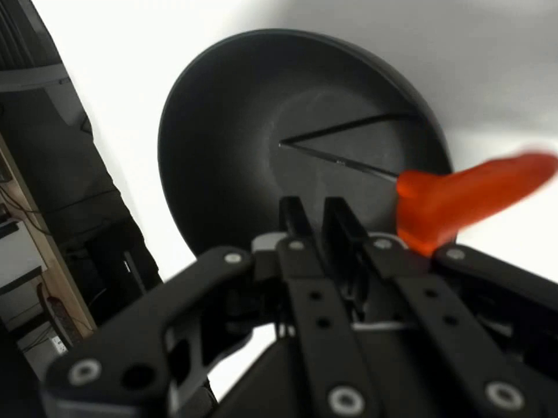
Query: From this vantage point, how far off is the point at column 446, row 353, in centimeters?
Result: 7.9
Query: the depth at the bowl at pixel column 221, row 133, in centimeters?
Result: 28.8
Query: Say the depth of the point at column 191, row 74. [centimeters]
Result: 24.6
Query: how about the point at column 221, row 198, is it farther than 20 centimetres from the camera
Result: Yes
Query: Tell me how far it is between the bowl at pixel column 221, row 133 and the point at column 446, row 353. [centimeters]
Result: 23.3
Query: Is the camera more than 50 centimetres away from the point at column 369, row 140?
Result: No
